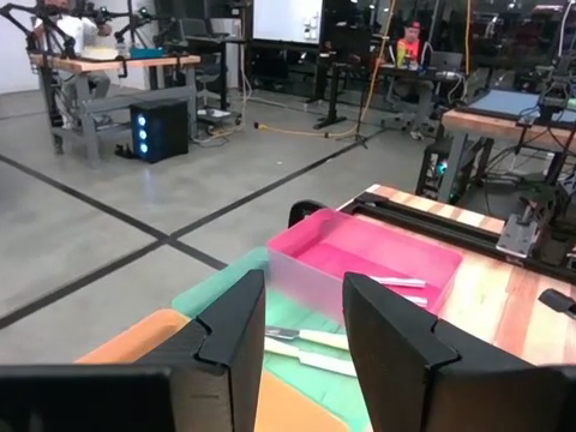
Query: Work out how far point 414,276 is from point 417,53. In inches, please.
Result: 135.7
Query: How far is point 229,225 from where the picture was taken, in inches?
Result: 94.5
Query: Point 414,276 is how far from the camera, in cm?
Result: 64.8
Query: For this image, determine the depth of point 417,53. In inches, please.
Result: 140.4
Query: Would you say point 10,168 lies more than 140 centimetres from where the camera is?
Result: yes
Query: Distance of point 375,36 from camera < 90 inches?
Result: no
